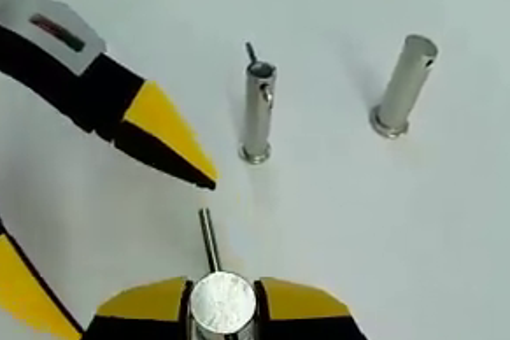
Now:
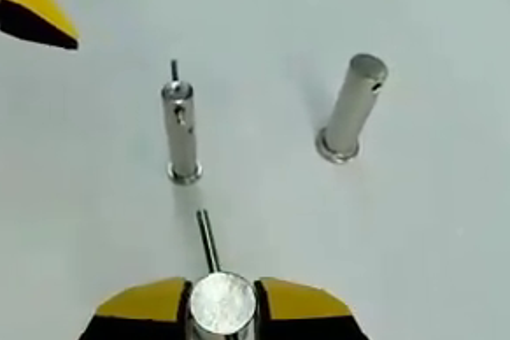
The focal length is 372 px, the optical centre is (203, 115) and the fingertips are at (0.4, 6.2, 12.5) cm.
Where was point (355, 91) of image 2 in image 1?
[408, 70]
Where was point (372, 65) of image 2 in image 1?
[422, 45]
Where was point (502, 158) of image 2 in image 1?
out of view
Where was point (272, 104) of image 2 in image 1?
[325, 86]
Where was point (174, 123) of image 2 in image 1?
[259, 99]
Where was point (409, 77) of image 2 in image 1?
[446, 59]
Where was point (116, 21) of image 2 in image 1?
[146, 23]
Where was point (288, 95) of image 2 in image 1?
[338, 78]
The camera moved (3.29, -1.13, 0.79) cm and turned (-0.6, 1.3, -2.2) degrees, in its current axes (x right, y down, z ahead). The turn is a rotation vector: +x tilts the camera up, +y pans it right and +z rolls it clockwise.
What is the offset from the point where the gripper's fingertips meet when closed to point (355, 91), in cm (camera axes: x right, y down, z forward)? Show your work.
Same point in image 1: (408, 70)
Lens distortion: too large to triangulate
Depth by eye ≈ 17.0 cm
Right of the camera ≈ 7.4 cm
Down from the camera ≈ -1.2 cm
From the fingertips = (right, down, depth) - fingertips = (7.4, -1.2, 17.0) - (0.4, 6.2, 12.5) = (7.0, -7.4, 4.5) cm
Would the fingertips close on that exact spot? no
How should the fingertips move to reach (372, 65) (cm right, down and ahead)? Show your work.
Same point in image 1: (422, 45)
Lens distortion: too large to triangulate
Depth by eye ≈ 16.3 cm
Right of the camera ≈ 8.0 cm
Down from the camera ≈ -2.4 cm
From the fingertips = (right, down, depth) - fingertips = (8.0, -2.4, 16.3) - (0.4, 6.2, 12.5) = (7.6, -8.6, 3.8) cm
Would the fingertips close on that exact spot? no
